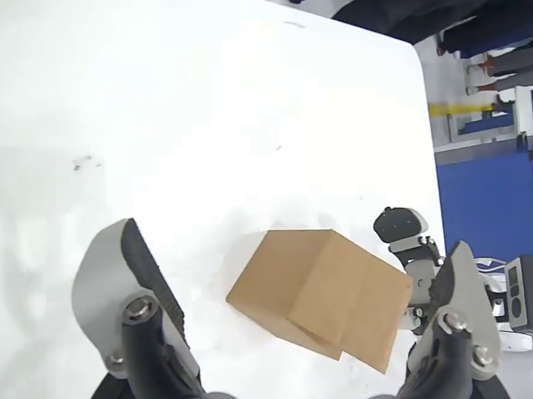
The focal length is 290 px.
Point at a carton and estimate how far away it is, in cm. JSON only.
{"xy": [315, 292], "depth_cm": 21.3}
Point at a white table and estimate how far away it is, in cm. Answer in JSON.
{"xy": [101, 86], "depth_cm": 19.0}
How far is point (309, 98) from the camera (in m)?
0.337
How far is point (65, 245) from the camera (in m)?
0.178
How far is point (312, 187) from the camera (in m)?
0.340
